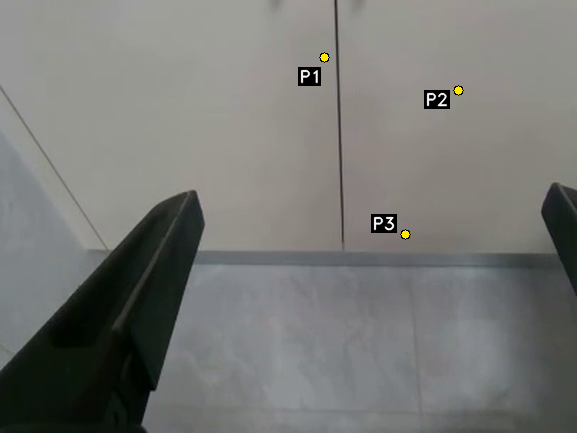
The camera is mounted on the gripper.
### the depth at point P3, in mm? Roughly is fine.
Approximately 697 mm

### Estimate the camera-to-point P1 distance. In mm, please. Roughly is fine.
Approximately 487 mm

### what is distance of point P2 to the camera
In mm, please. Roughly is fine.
Approximately 499 mm

